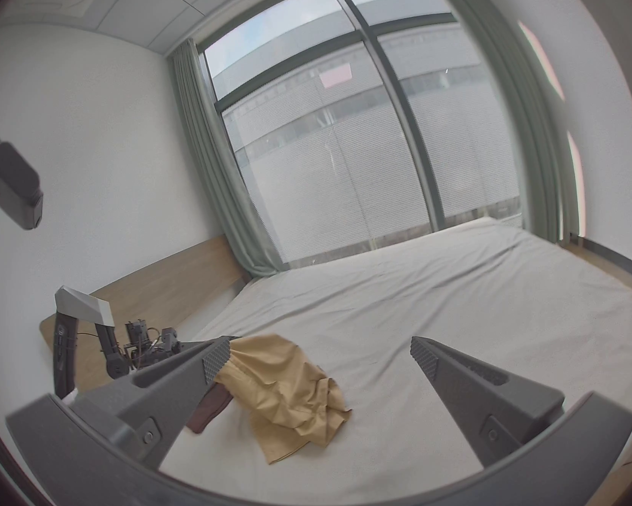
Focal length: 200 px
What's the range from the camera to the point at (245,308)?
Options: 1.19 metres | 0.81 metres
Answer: 1.19 metres
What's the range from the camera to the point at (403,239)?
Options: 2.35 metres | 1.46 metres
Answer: 1.46 metres
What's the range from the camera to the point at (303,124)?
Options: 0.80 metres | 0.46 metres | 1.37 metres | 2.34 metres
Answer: 1.37 metres
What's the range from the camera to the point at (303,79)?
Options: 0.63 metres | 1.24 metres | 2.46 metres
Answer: 1.24 metres
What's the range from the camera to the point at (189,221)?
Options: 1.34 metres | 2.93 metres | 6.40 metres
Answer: 1.34 metres
